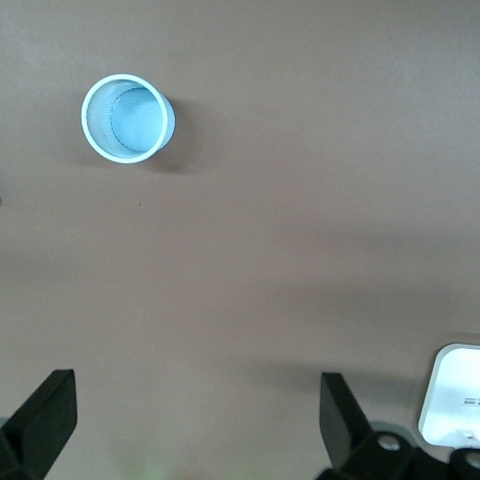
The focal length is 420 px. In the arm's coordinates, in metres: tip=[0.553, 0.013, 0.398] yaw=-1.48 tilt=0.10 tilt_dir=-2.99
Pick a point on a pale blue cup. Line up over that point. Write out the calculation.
Pale blue cup: at (128, 117)
Going straight down, the gripper lands at: (216, 210)
Offset right in the picture ≈ -0.107 m
Offset up in the picture ≈ 0.121 m
Picture right, in the arm's axes = (cos(yaw), sin(yaw)) = (cos(-1.48), sin(-1.48)) = (0.091, -0.996)
Picture up, in the arm's axes = (-sin(yaw), cos(yaw)) = (0.996, 0.091)
Move = offset right × picture right + offset up × picture up = -0.107 × (0.091, -0.996) + 0.121 × (0.996, 0.091) = (0.111, 0.118) m
New position = tip + move = (0.553, 0.013) + (0.111, 0.118) = (0.664, 0.131) m
Distance to move = √(0.111² + 0.118²) = 0.162 m
Lined up already (within 0.02 m)? 0.162 ≥ 0.02, so no
